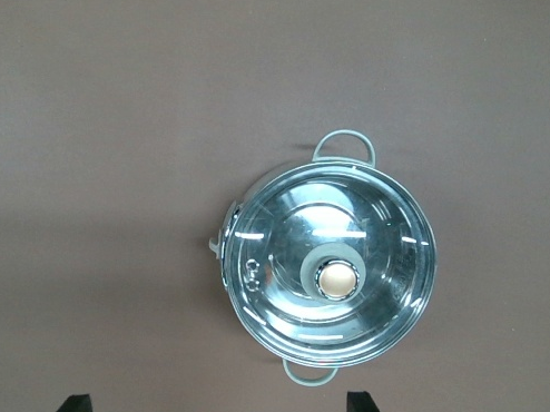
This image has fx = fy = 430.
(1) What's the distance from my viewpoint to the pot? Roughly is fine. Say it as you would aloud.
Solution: forty-six centimetres
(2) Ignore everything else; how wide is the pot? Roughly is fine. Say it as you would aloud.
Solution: twenty-four centimetres
